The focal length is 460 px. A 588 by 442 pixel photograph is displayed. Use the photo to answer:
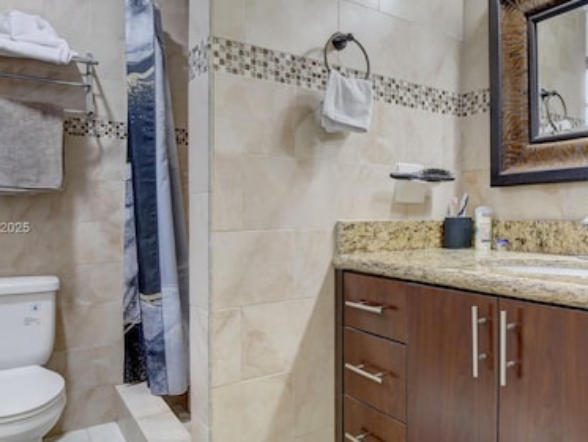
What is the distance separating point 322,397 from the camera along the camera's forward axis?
140cm

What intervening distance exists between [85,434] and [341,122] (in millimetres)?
1909

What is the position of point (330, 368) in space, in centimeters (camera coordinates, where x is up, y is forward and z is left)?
(-46, 141, -12)

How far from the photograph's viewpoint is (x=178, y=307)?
188 cm

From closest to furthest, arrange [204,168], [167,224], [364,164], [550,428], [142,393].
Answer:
1. [550,428]
2. [204,168]
3. [364,164]
4. [167,224]
5. [142,393]

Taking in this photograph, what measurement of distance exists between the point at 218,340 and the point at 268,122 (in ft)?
1.99

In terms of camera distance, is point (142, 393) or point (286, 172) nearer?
point (286, 172)

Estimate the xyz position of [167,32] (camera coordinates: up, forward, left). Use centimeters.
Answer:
(96, 242, 63)

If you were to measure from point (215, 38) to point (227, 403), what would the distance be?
3.16 feet

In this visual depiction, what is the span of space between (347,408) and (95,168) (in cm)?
164

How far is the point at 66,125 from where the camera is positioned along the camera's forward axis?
2220 millimetres

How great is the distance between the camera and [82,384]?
7.43 ft

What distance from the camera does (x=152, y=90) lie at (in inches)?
78.4

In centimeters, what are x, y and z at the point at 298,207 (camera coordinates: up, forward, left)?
(4, 134, -2)

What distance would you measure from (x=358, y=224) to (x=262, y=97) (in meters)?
0.48

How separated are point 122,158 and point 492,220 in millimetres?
1744

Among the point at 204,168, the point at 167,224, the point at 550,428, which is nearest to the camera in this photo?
the point at 550,428

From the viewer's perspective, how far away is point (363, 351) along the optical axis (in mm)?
1305

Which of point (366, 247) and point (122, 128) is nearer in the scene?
point (366, 247)

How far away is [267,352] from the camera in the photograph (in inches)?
51.4

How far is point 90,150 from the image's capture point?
2.27 meters

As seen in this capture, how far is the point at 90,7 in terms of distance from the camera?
227 centimetres
